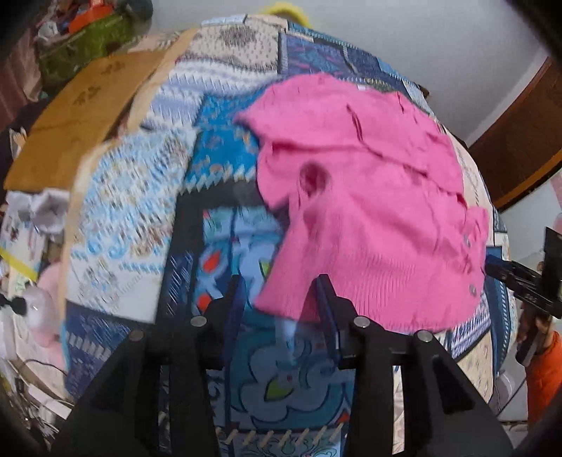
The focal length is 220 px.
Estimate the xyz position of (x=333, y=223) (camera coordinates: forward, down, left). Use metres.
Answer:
(0.139, -0.002, -0.033)

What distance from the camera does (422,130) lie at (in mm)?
262

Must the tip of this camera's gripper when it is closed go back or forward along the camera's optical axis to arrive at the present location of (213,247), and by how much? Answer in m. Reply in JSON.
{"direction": "forward", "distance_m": 0.029}

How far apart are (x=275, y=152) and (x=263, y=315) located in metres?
0.14

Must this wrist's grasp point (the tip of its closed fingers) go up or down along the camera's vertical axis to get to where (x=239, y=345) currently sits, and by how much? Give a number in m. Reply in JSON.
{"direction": "down", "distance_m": 0.035}

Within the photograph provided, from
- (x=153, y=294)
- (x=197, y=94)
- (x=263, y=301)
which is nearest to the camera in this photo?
(x=263, y=301)

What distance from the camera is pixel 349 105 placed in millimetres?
232

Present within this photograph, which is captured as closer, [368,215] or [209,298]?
[209,298]

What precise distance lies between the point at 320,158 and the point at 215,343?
0.17 m

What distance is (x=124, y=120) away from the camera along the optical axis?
11.95 inches

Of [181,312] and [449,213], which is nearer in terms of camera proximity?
[181,312]

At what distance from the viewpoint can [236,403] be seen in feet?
0.30

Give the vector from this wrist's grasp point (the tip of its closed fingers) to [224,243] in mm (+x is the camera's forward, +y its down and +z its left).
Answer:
(26, -23, 42)

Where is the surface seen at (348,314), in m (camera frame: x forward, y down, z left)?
(0.084, 0.037, -0.028)

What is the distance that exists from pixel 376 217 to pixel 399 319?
3.20 inches

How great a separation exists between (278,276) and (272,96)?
0.860 feet

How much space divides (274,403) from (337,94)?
0.34 meters

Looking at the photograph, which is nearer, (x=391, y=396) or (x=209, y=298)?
(x=391, y=396)

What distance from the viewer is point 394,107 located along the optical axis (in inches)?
11.49

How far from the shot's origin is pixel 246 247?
0.492 feet

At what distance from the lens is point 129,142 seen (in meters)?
0.21

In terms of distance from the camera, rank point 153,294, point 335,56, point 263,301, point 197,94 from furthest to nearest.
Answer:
point 335,56 → point 197,94 → point 153,294 → point 263,301

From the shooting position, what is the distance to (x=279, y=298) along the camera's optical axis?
0.406 feet

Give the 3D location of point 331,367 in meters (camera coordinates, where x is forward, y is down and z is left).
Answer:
(0.102, 0.080, -0.028)

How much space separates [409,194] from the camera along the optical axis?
0.19 m

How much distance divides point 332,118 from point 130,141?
249 millimetres

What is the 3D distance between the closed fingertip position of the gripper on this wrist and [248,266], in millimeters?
26
